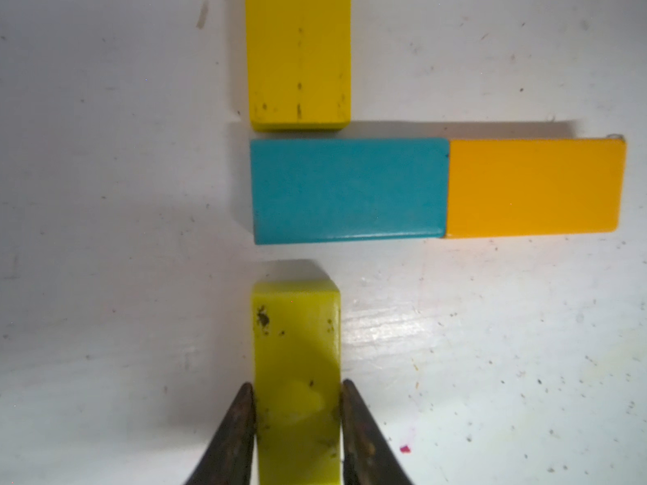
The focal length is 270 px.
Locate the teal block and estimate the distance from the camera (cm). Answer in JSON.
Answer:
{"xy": [347, 190], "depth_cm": 8.3}

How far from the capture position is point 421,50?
94 millimetres

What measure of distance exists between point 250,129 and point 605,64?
0.414ft

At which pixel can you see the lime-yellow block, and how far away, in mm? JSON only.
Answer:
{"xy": [296, 328], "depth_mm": 83}

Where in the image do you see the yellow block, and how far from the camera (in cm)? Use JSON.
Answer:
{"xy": [297, 61], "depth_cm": 7.6}

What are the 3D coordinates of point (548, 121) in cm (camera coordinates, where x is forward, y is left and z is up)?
(10.6, -7.9, 4.1)

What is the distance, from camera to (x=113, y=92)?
7.8cm

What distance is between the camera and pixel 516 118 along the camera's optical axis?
103mm

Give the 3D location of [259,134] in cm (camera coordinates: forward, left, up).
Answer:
(8.9, 2.2, 3.4)

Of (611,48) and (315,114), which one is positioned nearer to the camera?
(315,114)

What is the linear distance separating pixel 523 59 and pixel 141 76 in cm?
12.7

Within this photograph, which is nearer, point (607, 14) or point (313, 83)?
point (313, 83)

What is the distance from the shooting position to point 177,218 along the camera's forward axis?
0.088 meters

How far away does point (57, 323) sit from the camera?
85 mm

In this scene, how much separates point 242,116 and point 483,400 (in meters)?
0.135

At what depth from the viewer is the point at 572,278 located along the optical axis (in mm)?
115

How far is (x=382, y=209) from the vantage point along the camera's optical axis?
8.5cm

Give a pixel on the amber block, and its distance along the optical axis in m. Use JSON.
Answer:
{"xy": [533, 187], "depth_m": 0.093}

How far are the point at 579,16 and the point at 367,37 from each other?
0.074 metres

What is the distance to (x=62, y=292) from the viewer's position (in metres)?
0.084
